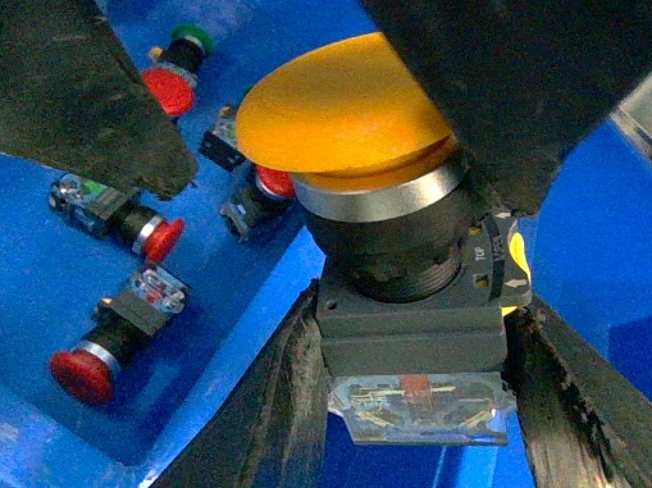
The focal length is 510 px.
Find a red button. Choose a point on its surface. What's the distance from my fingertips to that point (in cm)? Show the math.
Where the fingertips would meet: pixel (414, 301), depth ~ 10.0 cm
Red button: pixel (82, 373), depth ~ 24.6 cm
Forward = object depth - fingertip depth = 24.6 - 10.0 = 14.6 cm
Right of the fingertips ~ -15.0 cm
Down from the fingertips ~ 6.8 cm
Total distance = sqrt(forward**2 + right**2 + down**2) = sqrt(14.6**2 + (-15.0)**2 + 6.8**2) = 22.0 cm
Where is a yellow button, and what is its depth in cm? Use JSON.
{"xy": [343, 109], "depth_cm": 7.0}
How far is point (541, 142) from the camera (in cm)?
6.1
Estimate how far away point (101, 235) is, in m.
0.307
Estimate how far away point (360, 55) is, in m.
0.082
